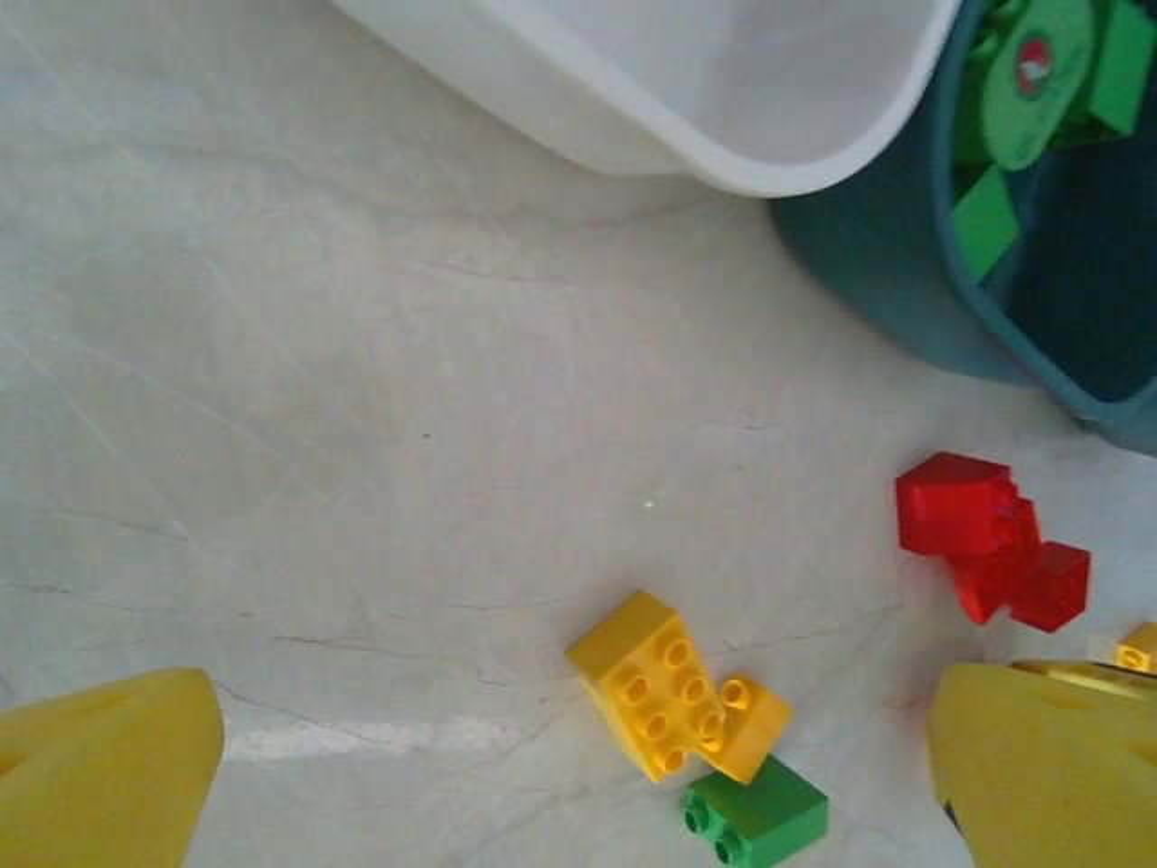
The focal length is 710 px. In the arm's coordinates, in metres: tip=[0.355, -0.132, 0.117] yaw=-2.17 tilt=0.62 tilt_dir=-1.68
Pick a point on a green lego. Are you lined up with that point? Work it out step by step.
Green lego: pixel (765, 821)
Spot straight below the gripper: (359, 521)
Offset right in the image ≈ 0.120 m
Offset up in the image ≈ -0.117 m
Image right, in the arm's axes = (cos(yaw), sin(yaw)) = (cos(-2.17), sin(-2.17)) = (-0.564, -0.826)
Image up, in the arm's axes = (-sin(yaw), cos(yaw)) = (0.826, -0.564)
Move = offset right * image right + offset up * image up = 0.120 * (-0.564, -0.826) + (-0.117) * (0.826, -0.564) = (-0.164, -0.033) m
Goal = tip + move = (0.355, -0.132) + (-0.164, -0.033) = (0.191, -0.165) m
Distance to move = sqrt((-0.164)^2 + (-0.033)^2) = 0.167 m
Lined up (within 0.02 m)? 0.167 >= 0.02, so no
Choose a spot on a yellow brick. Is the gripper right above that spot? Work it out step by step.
Yellow brick: pixel (640, 664)
Spot straight below the gripper: (359, 521)
Offset right in the image ≈ 0.073 m
Offset up in the image ≈ -0.050 m
Image right, in the arm's axes = (cos(yaw), sin(yaw)) = (cos(-2.17), sin(-2.17)) = (-0.564, -0.826)
Image up, in the arm's axes = (-sin(yaw), cos(yaw)) = (0.826, -0.564)
Move = offset right * image right + offset up * image up = 0.073 * (-0.564, -0.826) + (-0.050) * (0.826, -0.564) = (-0.082, -0.032) m
Goal = tip + move = (0.355, -0.132) + (-0.082, -0.032) = (0.273, -0.164) m
Distance to move = sqrt((-0.082)^2 + (-0.032)^2) = 0.088 m
Lined up (within 0.02 m)? 0.088 >= 0.02, so no
